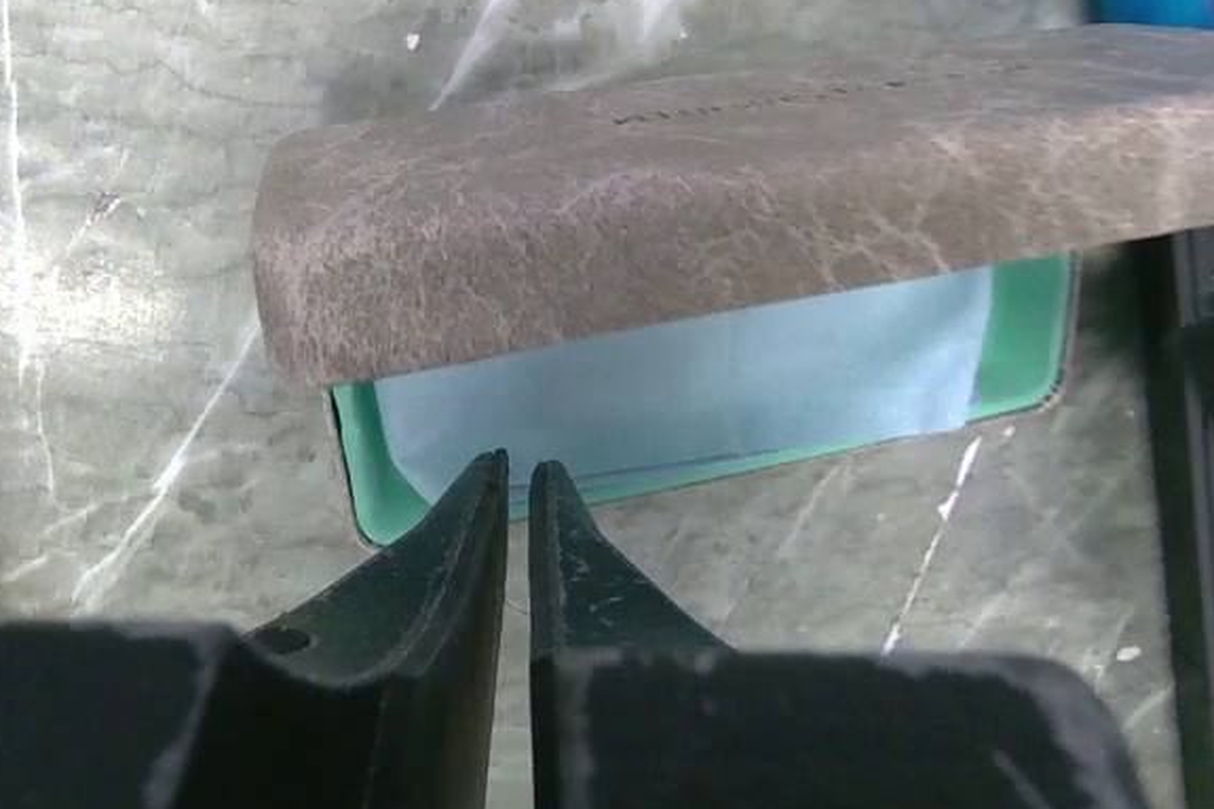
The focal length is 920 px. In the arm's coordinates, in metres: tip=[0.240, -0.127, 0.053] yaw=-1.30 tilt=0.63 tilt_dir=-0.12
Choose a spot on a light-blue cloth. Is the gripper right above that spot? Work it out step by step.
Light-blue cloth: at (837, 370)
Going straight down, the gripper lands at: (479, 402)
Error right in the image ≈ 0.071 m
Error up in the image ≈ 0.005 m
Image right, in the arm's axes = (cos(yaw), sin(yaw)) = (cos(-1.30), sin(-1.30)) = (0.267, -0.964)
Image up, in the arm's axes = (-sin(yaw), cos(yaw)) = (0.964, 0.267)
Move = error right × image right + error up × image up = 0.071 × (0.267, -0.964) + 0.005 × (0.964, 0.267) = (0.024, -0.067) m
New position = tip + move = (0.240, -0.127) + (0.024, -0.067) = (0.264, -0.194) m
Distance to move = √(0.024² + (-0.067)²) = 0.071 m
Lined up (within 0.02 m)? 0.071 ≥ 0.02, so no
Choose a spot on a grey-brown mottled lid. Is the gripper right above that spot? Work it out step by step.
Grey-brown mottled lid: at (495, 229)
Going straight down, the gripper lands at: (479, 402)
Error right in the image ≈ -0.012 m
Error up in the image ≈ 0.047 m
Image right, in the arm's axes = (cos(yaw), sin(yaw)) = (cos(-1.30), sin(-1.30)) = (0.267, -0.964)
Image up, in the arm's axes = (-sin(yaw), cos(yaw)) = (0.964, 0.267)
Move = error right × image right + error up × image up = -0.012 × (0.267, -0.964) + 0.047 × (0.964, 0.267) = (0.042, 0.024) m
New position = tip + move = (0.240, -0.127) + (0.042, 0.024) = (0.282, -0.103) m
Distance to move = √(0.042² + 0.024²) = 0.048 m
Lined up (within 0.02 m)? 0.048 ≥ 0.02, so no
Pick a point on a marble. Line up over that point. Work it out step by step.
Marble: at (28, 39)
Going straight down, the gripper lands at: (479, 402)
Error right in the image ≈ -0.074 m
Error up in the image ≈ 0.067 m
Image right, in the arm's axes = (cos(yaw), sin(yaw)) = (cos(-1.30), sin(-1.30)) = (0.267, -0.964)
Image up, in the arm's axes = (-sin(yaw), cos(yaw)) = (0.964, 0.267)
Move = error right × image right + error up × image up = -0.074 × (0.267, -0.964) + 0.067 × (0.964, 0.267) = (0.045, 0.089) m
New position = tip + move = (0.240, -0.127) + (0.045, 0.089) = (0.285, -0.038) m
Distance to move = √(0.045² + 0.089²) = 0.100 m
Lined up before moving (within 0.02 m)? 0.100 ≥ 0.02, so no
